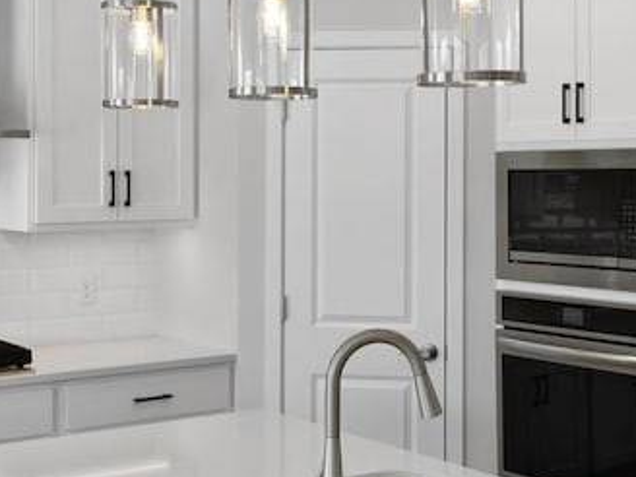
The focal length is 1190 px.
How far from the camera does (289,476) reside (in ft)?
8.57

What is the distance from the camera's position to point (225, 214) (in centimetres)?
446

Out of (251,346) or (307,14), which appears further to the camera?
(251,346)

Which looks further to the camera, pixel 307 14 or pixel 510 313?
pixel 510 313

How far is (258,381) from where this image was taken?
174 inches

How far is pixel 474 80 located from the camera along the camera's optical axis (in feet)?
5.56

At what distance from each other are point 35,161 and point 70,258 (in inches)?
23.0

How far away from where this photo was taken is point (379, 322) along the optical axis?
4280 millimetres

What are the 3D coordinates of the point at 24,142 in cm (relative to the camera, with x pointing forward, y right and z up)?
(434, -105, 35)

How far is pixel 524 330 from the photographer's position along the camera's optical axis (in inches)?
158

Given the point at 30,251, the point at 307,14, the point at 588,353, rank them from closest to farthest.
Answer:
1. the point at 307,14
2. the point at 588,353
3. the point at 30,251

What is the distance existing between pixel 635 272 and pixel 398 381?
1.03 m

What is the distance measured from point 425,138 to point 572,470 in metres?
1.24

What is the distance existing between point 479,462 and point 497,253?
2.50 feet

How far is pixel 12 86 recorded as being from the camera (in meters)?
4.38

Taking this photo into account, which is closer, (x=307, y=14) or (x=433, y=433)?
(x=307, y=14)

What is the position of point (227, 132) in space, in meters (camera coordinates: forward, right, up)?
(4.44, -0.33, 0.39)

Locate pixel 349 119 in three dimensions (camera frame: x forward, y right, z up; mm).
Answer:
(4265, 115, 427)

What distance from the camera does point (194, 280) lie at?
184 inches

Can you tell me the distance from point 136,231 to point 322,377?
105cm

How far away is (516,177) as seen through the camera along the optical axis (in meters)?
4.04

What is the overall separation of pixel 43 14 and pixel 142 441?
194cm

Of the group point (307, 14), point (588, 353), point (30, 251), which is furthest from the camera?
point (30, 251)
